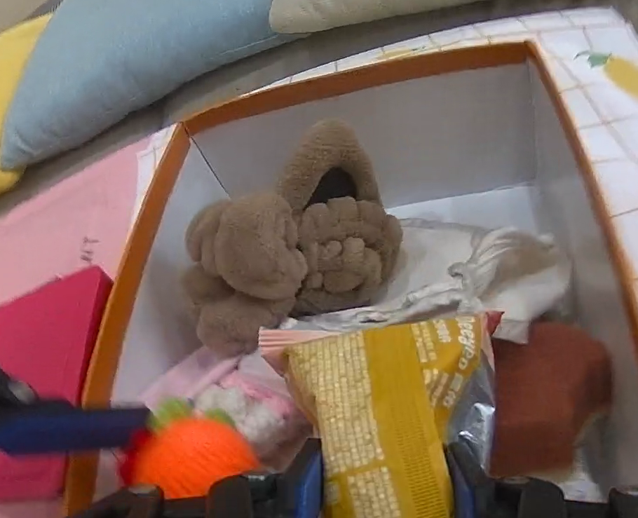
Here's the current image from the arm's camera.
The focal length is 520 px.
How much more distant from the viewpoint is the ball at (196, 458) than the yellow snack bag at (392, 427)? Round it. About 3 cm.
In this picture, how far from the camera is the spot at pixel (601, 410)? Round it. About 18 cm.
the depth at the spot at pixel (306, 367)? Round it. About 15 cm.
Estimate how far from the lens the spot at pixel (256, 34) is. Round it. About 56 cm.
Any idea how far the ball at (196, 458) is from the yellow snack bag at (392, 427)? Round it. About 7 cm.
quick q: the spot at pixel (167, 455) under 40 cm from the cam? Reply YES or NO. YES.
